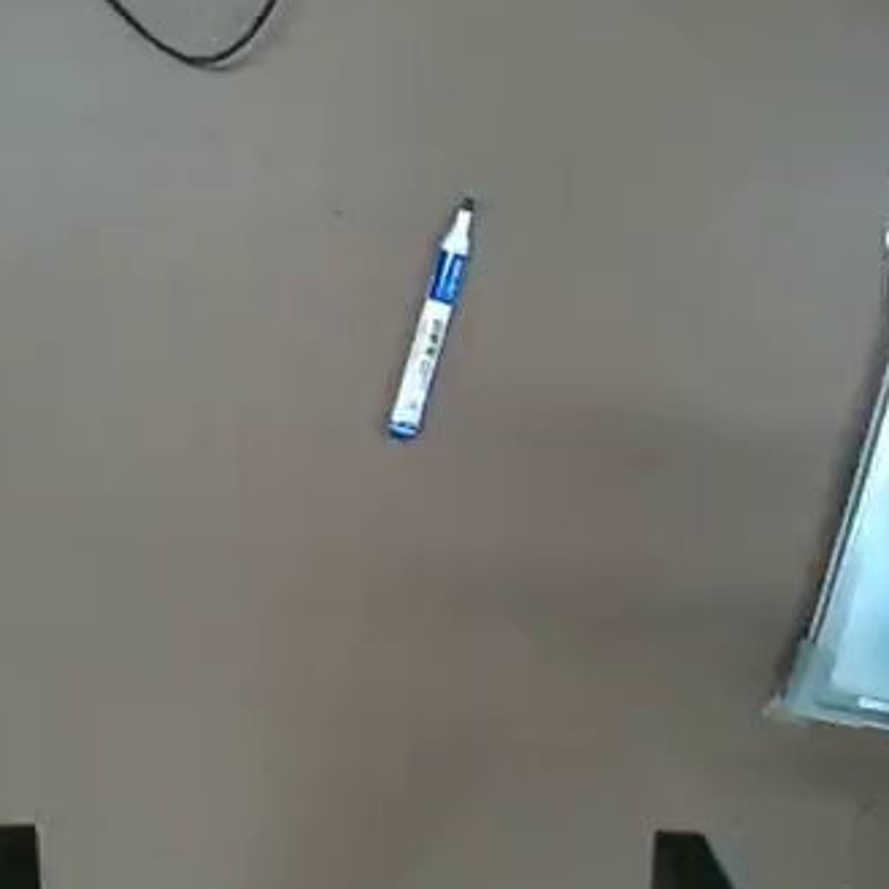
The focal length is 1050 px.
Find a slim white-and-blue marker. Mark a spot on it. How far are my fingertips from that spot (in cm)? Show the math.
Where the fingertips would meet: pixel (351, 846), depth ≈ 15.6 cm
Slim white-and-blue marker: pixel (452, 249), depth ≈ 57.6 cm
Ahead = object depth - fingertip depth = 57.6 - 15.6 = 42.0 cm
Right of the fingertips ≈ 3.3 cm
Down from the fingertips ≈ -19.2 cm
Total distance = √(ahead² + right² + down²) = √(42.0² + 3.3² + (-19.2)²) = 46.3 cm
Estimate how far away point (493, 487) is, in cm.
61.5
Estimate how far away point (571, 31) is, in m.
0.56
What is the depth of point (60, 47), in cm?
55.3
